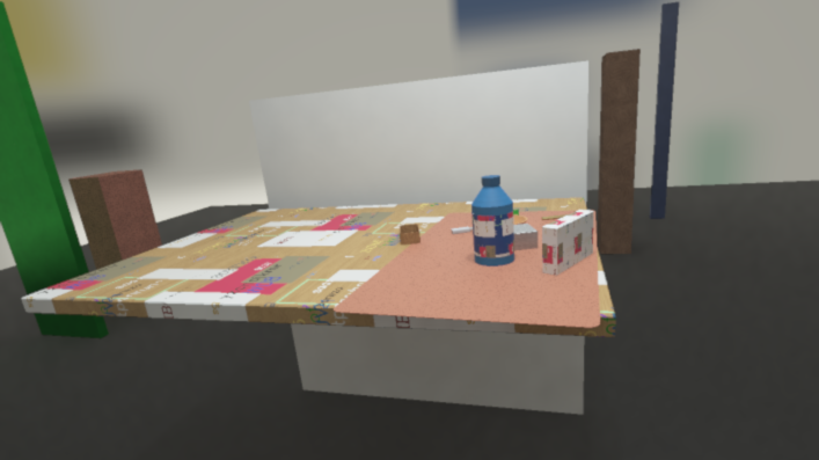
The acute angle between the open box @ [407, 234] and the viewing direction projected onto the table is 0°.
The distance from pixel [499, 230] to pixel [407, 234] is 23.9 centimetres.
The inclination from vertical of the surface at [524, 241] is 0°.
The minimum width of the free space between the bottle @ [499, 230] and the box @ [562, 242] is 6.7 centimetres.
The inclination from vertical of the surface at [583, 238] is 0°.
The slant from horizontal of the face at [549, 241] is 90°.
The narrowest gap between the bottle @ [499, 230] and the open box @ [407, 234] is 16.1 centimetres.
